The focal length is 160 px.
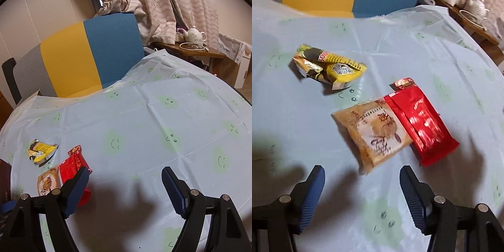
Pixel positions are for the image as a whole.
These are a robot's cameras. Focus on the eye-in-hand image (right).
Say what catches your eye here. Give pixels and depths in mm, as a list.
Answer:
- red foil packet (421, 123): 210 mm
- tan cookie packet (374, 131): 176 mm

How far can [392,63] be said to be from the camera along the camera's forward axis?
27.3 centimetres

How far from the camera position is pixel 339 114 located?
0.187 m

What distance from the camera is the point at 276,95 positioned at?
17.6cm

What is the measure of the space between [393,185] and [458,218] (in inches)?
4.56

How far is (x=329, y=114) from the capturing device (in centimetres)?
19.0

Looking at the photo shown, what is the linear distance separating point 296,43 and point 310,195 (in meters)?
0.257

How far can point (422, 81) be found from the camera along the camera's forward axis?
0.279 meters

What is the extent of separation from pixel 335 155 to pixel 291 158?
0.050m

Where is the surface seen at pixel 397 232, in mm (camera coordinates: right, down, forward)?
(26, 123, 154)

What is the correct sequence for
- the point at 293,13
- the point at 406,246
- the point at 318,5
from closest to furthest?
the point at 406,246 < the point at 293,13 < the point at 318,5

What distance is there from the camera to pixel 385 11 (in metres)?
0.720

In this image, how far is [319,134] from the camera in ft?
0.575

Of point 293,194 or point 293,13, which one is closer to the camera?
point 293,194

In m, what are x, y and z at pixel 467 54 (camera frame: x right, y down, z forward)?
(0.316, -0.243, 0.442)

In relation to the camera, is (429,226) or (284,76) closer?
(429,226)

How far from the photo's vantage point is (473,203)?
0.666 ft

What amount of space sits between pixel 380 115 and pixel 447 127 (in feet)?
0.427
